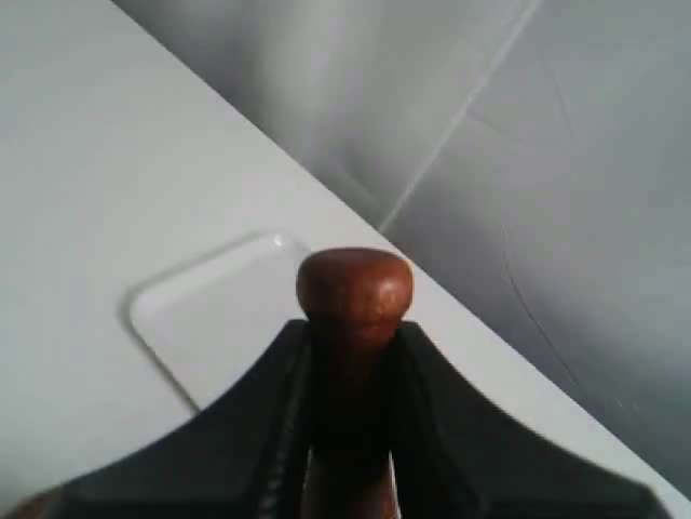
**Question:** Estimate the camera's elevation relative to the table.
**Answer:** Approximately 38.4 centimetres.

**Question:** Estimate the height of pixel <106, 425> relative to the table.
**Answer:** Approximately 0.0 centimetres.

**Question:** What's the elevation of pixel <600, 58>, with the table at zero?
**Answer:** Approximately 26.1 centimetres.

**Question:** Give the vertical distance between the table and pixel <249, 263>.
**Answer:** Approximately 0.0 centimetres.

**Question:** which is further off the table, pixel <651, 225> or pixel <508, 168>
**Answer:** Pixel <651, 225>.

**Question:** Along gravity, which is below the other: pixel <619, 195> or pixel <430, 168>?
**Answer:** Pixel <430, 168>.

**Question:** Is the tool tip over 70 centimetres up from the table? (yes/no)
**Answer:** No.

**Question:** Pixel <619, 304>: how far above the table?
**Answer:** Approximately 6.5 centimetres.

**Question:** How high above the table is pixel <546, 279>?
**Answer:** Approximately 3.3 centimetres.

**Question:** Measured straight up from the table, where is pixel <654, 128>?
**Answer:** Approximately 23.4 centimetres.

